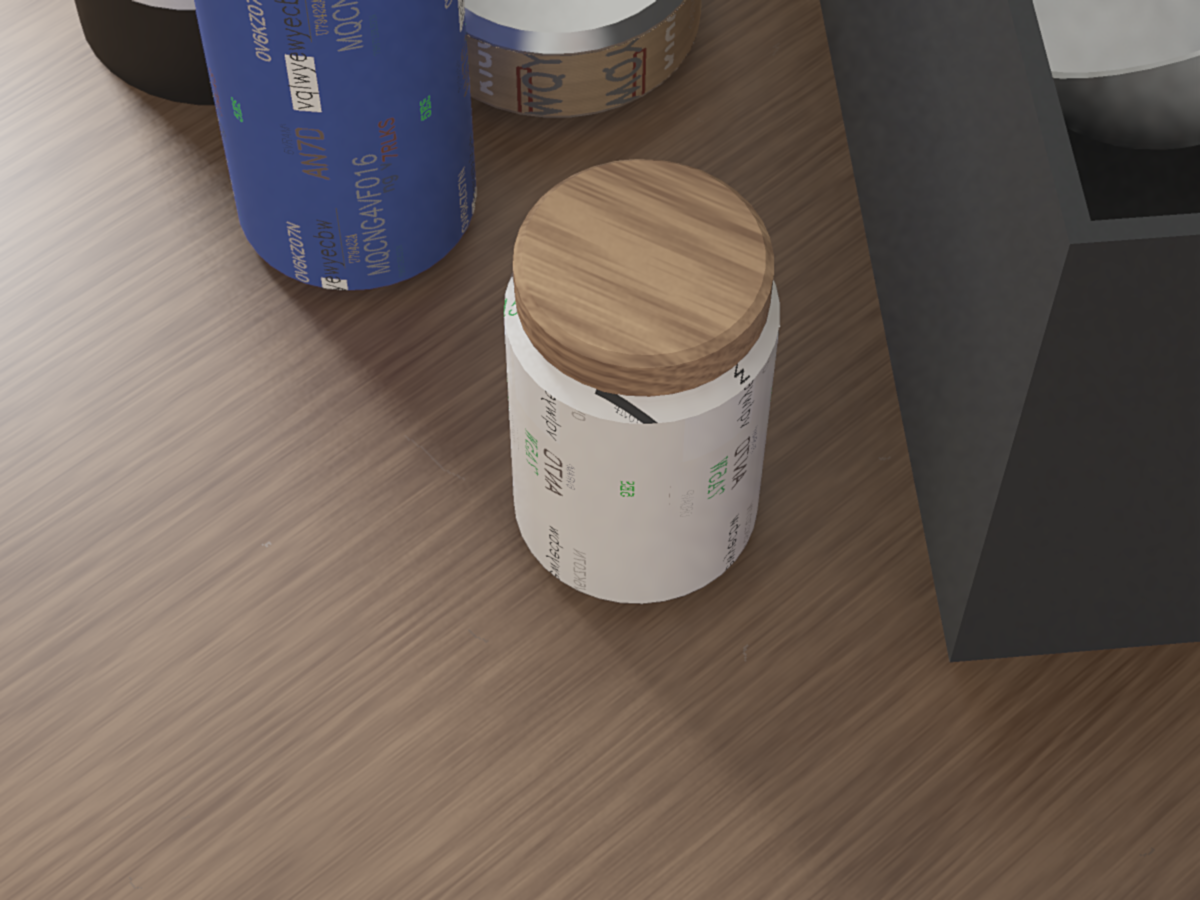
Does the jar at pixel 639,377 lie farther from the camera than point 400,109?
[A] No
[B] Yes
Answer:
A
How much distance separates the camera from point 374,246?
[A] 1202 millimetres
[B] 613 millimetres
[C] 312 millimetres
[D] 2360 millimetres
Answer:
B
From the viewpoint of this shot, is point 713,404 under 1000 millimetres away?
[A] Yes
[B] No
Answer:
A
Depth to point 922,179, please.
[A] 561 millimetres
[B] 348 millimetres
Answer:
A
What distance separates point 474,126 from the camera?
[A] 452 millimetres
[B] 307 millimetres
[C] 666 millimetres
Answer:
C
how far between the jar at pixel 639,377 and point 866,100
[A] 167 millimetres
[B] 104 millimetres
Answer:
A
